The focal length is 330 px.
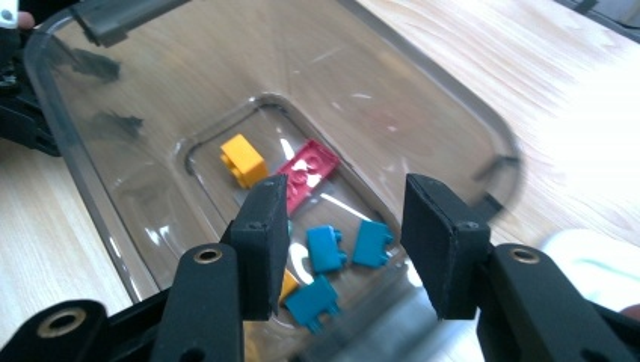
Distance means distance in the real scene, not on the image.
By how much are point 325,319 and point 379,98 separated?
5.80 inches

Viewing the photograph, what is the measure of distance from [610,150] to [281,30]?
0.29 meters

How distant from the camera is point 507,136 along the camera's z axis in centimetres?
13.8

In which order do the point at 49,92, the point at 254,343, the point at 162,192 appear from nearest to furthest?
the point at 49,92, the point at 254,343, the point at 162,192

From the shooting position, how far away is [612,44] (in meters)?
0.33

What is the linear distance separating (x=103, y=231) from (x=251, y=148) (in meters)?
0.13

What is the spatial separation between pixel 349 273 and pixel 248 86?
202 millimetres

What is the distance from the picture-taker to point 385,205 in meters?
0.26

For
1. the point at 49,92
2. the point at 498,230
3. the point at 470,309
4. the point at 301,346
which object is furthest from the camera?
the point at 498,230

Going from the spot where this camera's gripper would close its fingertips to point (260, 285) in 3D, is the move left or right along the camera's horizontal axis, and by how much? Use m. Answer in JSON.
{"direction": "left", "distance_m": 0.022}

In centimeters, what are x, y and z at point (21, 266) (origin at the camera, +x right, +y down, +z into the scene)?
(-23.4, 6.7, 25.6)

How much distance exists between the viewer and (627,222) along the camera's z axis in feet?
0.82

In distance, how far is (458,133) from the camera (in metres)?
0.16

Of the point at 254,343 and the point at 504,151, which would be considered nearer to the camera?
the point at 504,151

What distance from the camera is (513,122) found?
29.2 centimetres

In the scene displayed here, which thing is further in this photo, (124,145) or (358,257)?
(124,145)

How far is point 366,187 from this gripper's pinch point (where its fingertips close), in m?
0.16

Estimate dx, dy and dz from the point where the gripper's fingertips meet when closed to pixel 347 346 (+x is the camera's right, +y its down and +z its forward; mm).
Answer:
(1, 51, 1)

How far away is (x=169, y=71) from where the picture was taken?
266 mm

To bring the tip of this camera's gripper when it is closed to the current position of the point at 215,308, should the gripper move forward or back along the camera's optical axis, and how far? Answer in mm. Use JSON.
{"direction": "back", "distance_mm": 59}

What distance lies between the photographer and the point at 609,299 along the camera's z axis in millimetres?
220

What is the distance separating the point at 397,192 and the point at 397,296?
0.524 feet

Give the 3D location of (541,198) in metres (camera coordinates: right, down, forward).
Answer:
(0.178, 0.014, 0.261)

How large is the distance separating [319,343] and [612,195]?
0.921 feet

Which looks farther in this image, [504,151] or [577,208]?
[577,208]

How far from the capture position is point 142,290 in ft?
0.39

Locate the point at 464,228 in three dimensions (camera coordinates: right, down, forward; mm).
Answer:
(30, 10, 69)
